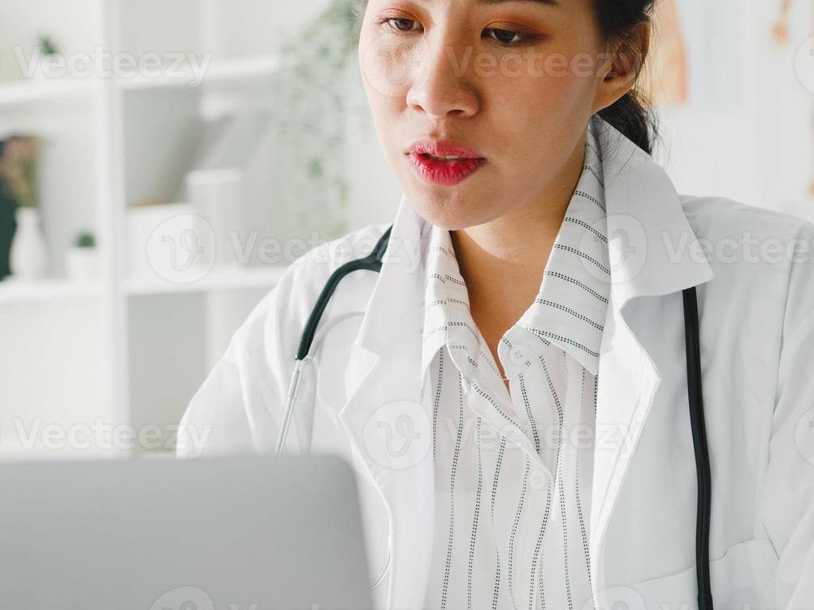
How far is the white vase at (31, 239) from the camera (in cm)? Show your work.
Endpoints: (29, 206), (28, 280)
Physical size ≈ 16.5 cm
Size in pixels = √((29 - 28)² + (280 - 206)²) = 74 px
Focal length ≈ 1210 px
Distance = focal length × physical size / size in pixels = 1210 × 16.5 / 74 = 269.8 cm
